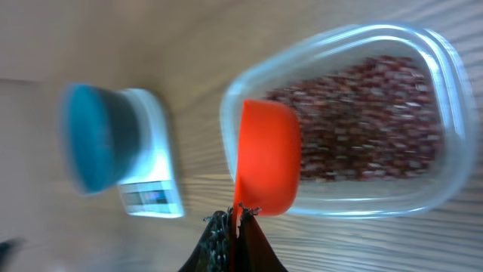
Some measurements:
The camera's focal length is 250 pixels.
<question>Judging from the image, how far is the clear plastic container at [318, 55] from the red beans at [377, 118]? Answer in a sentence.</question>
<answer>The segment joining the clear plastic container at [318, 55] and the red beans at [377, 118] has a length of 63 millimetres.</answer>
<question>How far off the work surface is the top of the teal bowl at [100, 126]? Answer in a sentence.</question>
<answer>The top of the teal bowl at [100, 126] is 105 millimetres above the work surface.</answer>
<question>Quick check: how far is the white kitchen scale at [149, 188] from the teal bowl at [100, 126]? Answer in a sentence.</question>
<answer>Going straight from the white kitchen scale at [149, 188] to the teal bowl at [100, 126] covers 144 millimetres.</answer>
